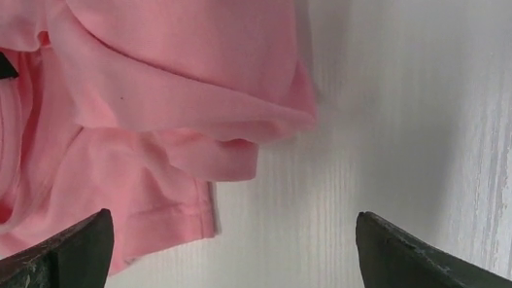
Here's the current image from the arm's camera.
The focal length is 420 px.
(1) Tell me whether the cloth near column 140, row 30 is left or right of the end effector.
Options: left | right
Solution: left
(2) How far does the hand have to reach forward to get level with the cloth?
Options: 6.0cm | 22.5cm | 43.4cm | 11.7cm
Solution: 6.0cm
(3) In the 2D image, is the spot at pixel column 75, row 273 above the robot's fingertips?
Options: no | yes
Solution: no
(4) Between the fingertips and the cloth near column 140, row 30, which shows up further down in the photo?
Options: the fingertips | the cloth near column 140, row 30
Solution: the fingertips
